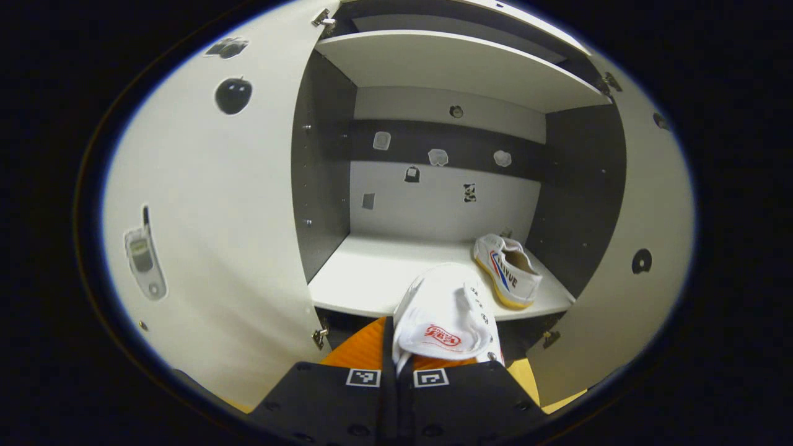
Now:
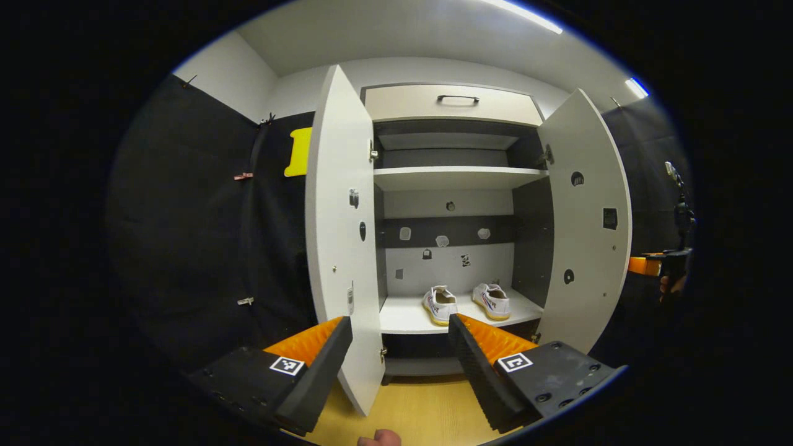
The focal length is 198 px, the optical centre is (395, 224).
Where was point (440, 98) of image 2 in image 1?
out of view
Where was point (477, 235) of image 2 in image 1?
[493, 159]
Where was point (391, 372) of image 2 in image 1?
hidden
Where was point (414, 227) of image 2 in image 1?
[396, 133]
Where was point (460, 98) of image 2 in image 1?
out of view
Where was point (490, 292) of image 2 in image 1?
[507, 254]
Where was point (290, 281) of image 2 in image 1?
hidden
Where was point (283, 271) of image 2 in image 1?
hidden
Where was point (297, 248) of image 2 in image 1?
hidden
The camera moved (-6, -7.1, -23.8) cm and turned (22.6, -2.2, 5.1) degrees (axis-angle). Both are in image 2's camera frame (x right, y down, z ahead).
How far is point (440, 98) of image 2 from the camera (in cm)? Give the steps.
Match in image 1: out of view, so can't triangulate
Estimated depth ≈ 41.8 cm
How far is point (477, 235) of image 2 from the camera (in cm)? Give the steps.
Match in image 1: (493, 159)
Lens distortion: too large to triangulate
Estimated depth ≈ 67.1 cm
